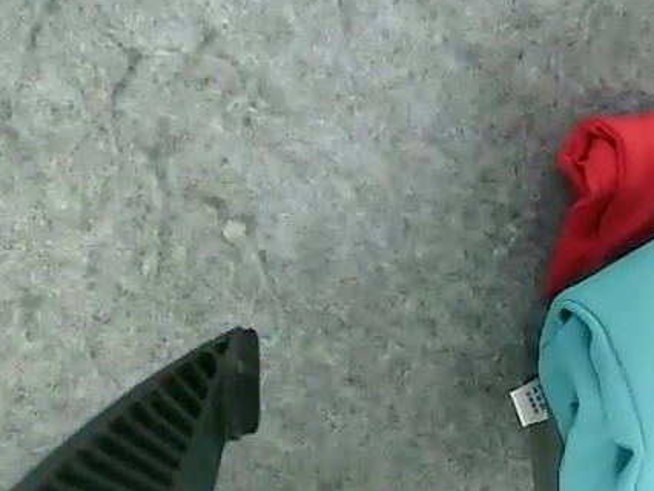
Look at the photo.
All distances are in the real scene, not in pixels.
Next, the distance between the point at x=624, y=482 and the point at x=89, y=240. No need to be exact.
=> 20cm
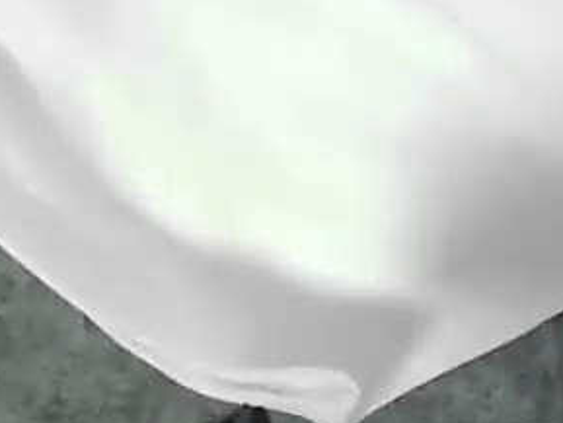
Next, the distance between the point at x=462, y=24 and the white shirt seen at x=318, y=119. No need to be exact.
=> 3cm
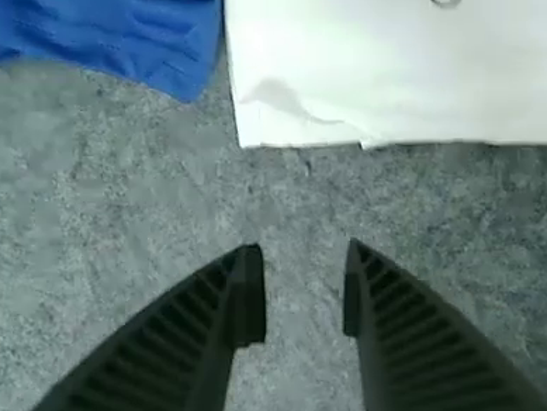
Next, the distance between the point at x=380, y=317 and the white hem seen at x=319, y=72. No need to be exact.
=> 16cm
